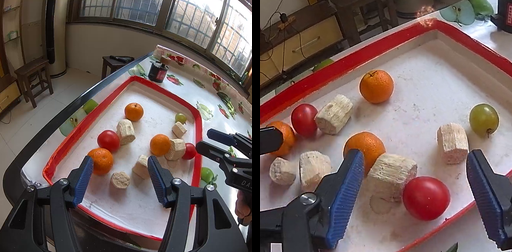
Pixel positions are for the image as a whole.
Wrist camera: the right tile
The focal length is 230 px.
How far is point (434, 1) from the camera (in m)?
2.13
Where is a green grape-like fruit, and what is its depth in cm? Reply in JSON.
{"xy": [484, 119], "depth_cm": 18.2}
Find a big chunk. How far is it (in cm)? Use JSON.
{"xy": [393, 175], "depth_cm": 14.9}
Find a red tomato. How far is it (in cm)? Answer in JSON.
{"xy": [426, 198], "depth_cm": 13.9}
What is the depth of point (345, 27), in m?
1.54
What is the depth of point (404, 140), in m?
0.20
